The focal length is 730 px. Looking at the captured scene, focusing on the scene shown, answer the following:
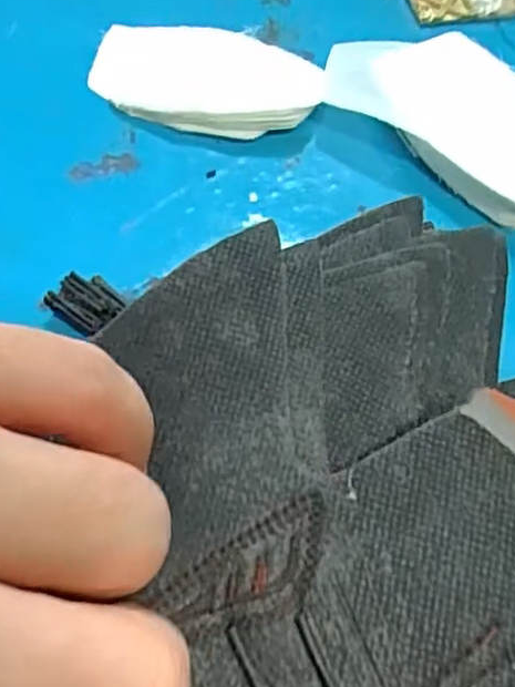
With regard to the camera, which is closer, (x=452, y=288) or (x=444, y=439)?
(x=444, y=439)

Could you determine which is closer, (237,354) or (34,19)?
(237,354)

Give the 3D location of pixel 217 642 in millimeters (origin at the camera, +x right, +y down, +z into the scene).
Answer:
(-7, 54, 136)

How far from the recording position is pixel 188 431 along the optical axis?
151 mm

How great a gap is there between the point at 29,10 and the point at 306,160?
161mm

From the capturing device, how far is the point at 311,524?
0.143 meters

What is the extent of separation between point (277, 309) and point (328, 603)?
6.1 centimetres

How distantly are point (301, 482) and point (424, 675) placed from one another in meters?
0.040

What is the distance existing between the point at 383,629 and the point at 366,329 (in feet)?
0.207

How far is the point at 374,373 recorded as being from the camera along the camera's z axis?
0.163 meters

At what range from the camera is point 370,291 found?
0.170m

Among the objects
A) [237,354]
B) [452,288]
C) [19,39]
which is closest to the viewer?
[237,354]

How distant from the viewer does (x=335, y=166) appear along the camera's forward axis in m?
0.309

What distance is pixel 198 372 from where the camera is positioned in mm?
155

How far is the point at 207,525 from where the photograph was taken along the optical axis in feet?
0.473

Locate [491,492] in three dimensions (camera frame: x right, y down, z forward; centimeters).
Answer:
(4.7, 3.0, 14.6)

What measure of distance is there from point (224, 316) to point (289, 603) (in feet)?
0.195

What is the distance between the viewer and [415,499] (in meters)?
0.144

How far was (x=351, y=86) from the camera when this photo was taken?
12.34 inches

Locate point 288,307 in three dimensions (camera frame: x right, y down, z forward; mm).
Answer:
(7, -8, 163)

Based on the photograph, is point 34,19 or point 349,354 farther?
point 34,19

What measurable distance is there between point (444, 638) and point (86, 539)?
0.071 meters

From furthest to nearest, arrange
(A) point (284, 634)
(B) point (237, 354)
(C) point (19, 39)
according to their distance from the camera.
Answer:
(C) point (19, 39) → (B) point (237, 354) → (A) point (284, 634)
